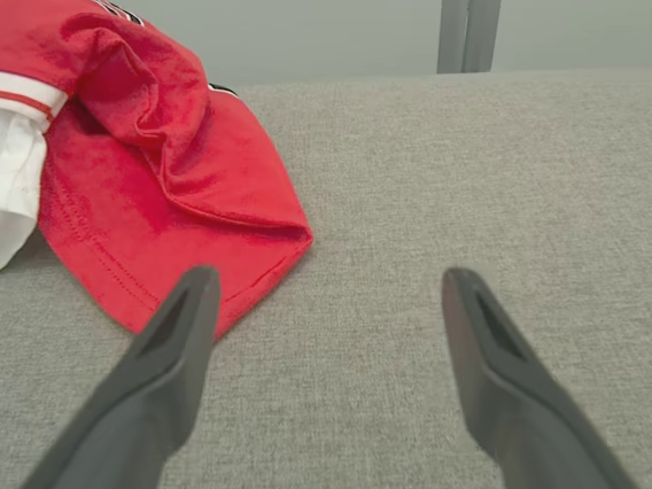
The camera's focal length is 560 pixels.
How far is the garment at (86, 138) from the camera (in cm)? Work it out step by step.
Physical size ≈ 12.4 cm
Endpoints: (68, 268), (106, 2)
Size in the image = sqrt((106 - 68)^2 + (268 - 2)^2) = 269 px
Depth = focal length * physical size / size in the image = 560 * 12.4 / 269 = 25.8 cm
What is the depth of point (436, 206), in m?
0.265
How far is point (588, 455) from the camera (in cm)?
6.8
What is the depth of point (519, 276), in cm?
22.6
